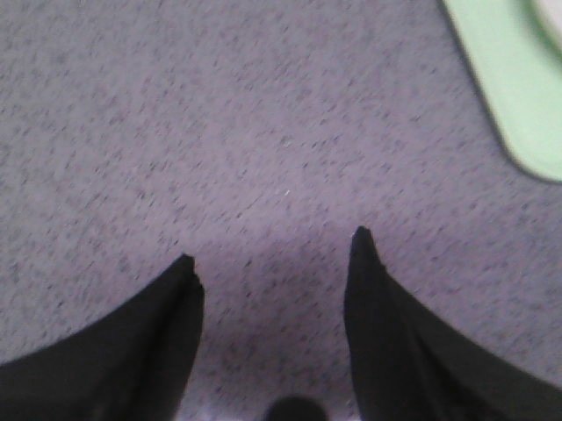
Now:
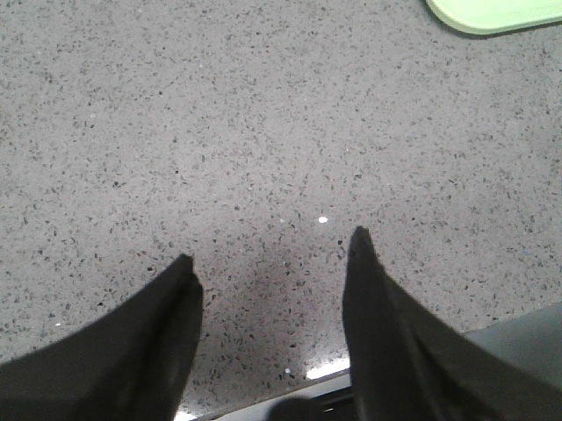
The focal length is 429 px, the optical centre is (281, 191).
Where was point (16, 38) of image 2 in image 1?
[116, 152]
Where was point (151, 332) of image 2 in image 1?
on the gripper
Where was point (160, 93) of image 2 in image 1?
[237, 217]
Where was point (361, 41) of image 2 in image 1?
[434, 178]
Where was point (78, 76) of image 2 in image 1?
[167, 194]
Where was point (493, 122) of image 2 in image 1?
out of view
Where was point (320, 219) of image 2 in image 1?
hidden
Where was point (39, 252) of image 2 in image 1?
hidden
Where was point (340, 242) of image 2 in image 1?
hidden
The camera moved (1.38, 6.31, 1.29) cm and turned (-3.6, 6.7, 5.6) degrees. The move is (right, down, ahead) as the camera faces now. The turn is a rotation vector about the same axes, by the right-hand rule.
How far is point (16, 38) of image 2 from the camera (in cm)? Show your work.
In image 1: (116, 152)
Lens distortion: small
Corrected for the turn = (116, 152) rotated by (3.6, -6.7, -5.6) degrees = (49, 142)
Shift in y = 142 - 38 = 104 px
Pixels from centre = 142 - 191 = -49 px
Depth = (focal length * move down - pixels from centre * move ahead) / shift = (429 * 6.31 - (-49) * 1.29) / 104 = (2706.99 - (-63.21)) / 104 = 2770.2 / 104 = 26.6 cm
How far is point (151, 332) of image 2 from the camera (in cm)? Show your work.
In image 1: it moves with the camera, so can't triangulate
Estimated depth ~ 8.2 cm
